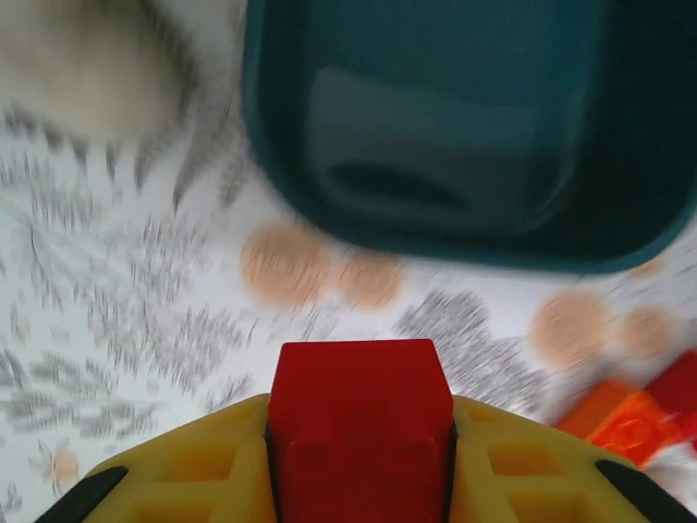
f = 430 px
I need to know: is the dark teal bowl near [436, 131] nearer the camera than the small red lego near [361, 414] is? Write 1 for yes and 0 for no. 0
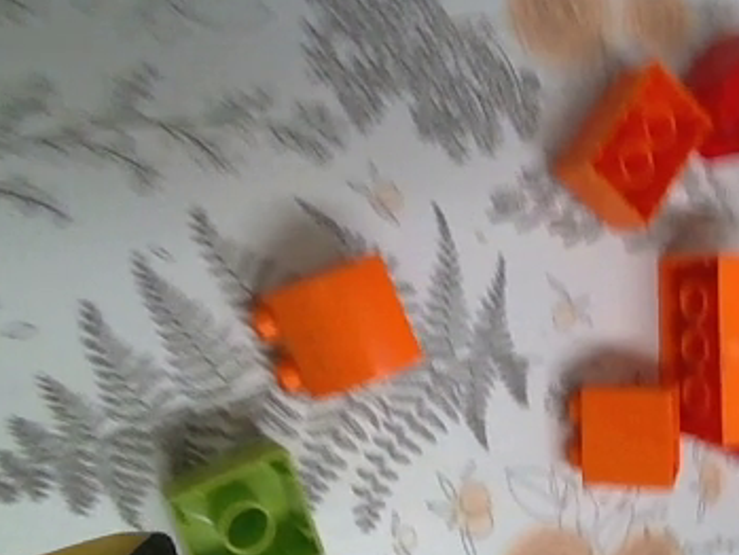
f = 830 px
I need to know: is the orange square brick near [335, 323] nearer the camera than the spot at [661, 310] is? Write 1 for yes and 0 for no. 1
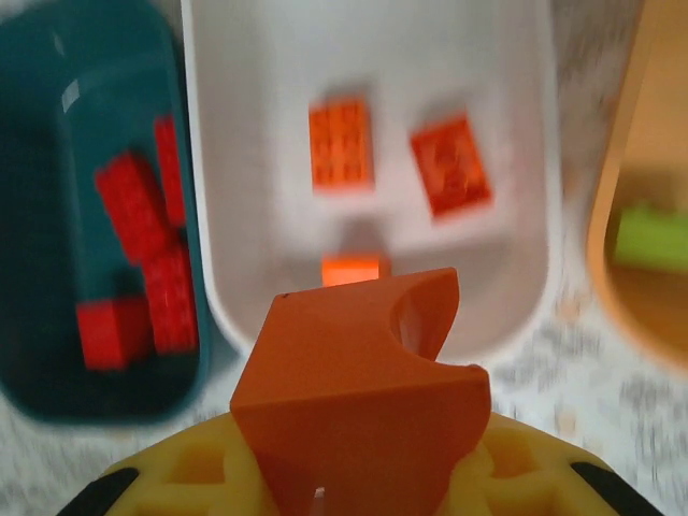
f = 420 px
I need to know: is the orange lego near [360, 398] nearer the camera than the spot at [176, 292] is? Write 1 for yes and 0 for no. 1
